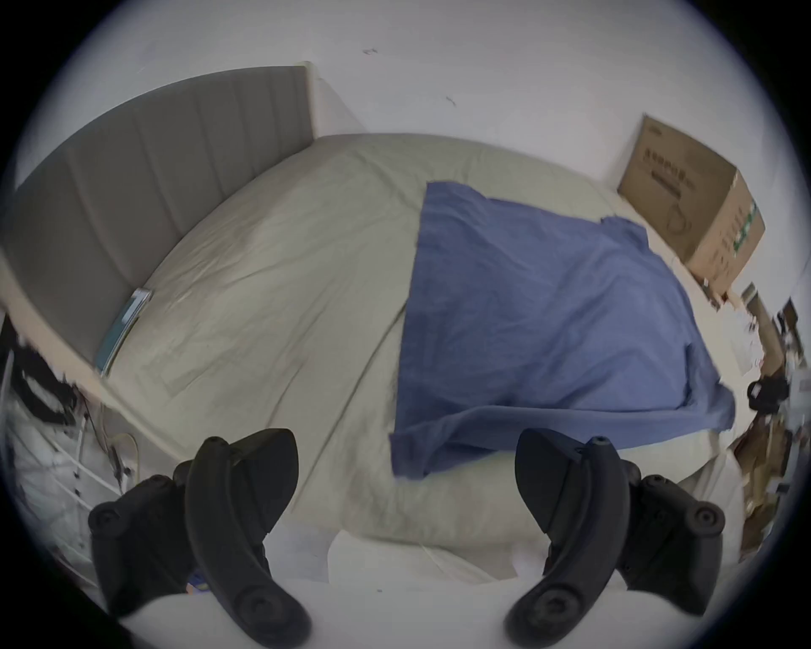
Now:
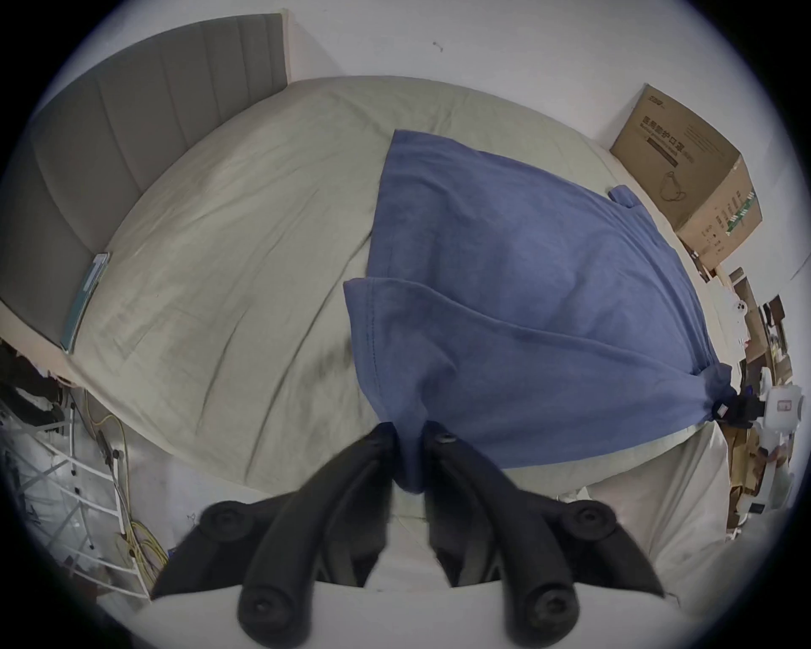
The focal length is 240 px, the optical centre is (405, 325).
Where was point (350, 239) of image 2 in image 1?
[387, 312]
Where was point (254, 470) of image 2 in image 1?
[301, 503]
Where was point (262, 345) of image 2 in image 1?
[314, 402]
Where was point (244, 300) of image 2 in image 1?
[296, 361]
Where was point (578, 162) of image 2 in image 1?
[586, 213]
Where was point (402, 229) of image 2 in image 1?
[430, 302]
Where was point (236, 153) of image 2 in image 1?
[275, 213]
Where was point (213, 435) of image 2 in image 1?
hidden
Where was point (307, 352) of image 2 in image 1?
[353, 409]
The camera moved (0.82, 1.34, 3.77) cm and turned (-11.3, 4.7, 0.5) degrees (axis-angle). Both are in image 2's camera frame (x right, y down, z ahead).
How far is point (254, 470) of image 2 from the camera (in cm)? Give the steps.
Same point in image 1: (301, 503)
Lens distortion: too large to triangulate
Depth ≈ 11.3 cm
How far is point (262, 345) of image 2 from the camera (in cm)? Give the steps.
Same point in image 1: (314, 402)
Lens distortion: too large to triangulate
Depth ≈ 14.7 cm
